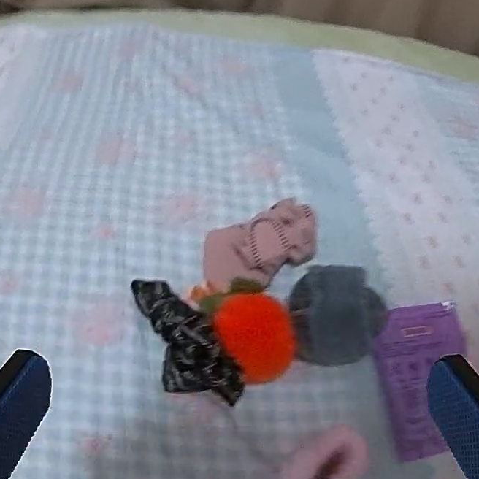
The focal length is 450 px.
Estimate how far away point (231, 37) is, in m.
0.764
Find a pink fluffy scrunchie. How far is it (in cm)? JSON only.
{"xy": [327, 465], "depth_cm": 32.1}
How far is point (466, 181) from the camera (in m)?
0.596
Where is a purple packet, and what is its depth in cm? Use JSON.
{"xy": [416, 336], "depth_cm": 42.7}
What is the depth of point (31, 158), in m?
0.516
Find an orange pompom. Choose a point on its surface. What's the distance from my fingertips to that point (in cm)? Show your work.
Where the fingertips would meet: pixel (236, 351), depth: about 13.1 cm
Orange pompom: pixel (254, 327), depth: about 36.6 cm
Ahead = object depth - fingertip depth = 36.6 - 13.1 = 23.5 cm
Right of the fingertips: about 1.4 cm
Down from the fingertips: about 4.2 cm
Total distance = sqrt(ahead^2 + right^2 + down^2) = sqrt(23.5^2 + 1.4^2 + 4.2^2) = 23.9 cm
